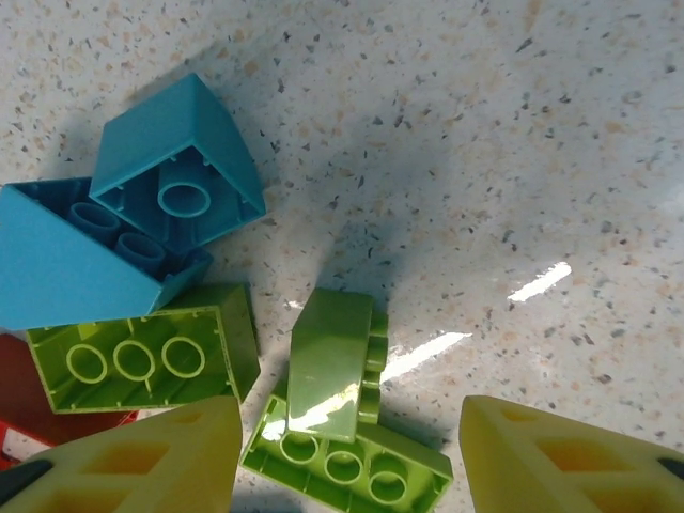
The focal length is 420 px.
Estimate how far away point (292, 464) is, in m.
0.14
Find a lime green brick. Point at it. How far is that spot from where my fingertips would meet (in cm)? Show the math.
Where the fingertips would meet: at (349, 416), depth: about 9.3 cm
Lime green brick: at (186, 353), depth: about 12.7 cm
Forward = object depth - fingertip depth = 12.7 - 9.3 = 3.4 cm
Right of the fingertips: about -4.9 cm
Down from the fingertips: about -0.6 cm
Total distance = sqrt(forward^2 + right^2 + down^2) = sqrt(3.4^2 + (-4.9)^2 + (-0.6)^2) = 6.0 cm
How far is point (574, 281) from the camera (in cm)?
12.4
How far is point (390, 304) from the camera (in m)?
0.13
